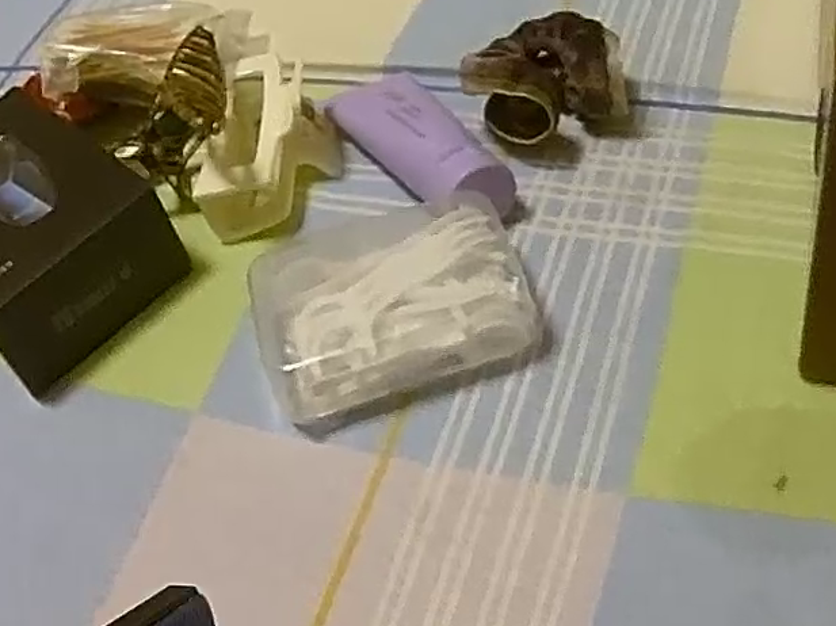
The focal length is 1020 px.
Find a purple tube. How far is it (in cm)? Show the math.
Location: (426, 138)
Opposite edges: (399, 187), (458, 119)
Size in the image = sqrt((458 - 399)**2 + (187 - 119)**2) = 90 px
Real size ~ 3.2 cm
Depth = focal length * real size / size in the image = 1020 * 3.2 / 90 = 36.3 cm
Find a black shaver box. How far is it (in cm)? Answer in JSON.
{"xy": [44, 244], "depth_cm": 31.7}
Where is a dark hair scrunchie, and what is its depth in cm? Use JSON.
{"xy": [552, 77], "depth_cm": 36.6}
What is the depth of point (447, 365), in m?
0.310
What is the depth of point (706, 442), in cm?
29.7
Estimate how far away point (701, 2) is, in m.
0.425
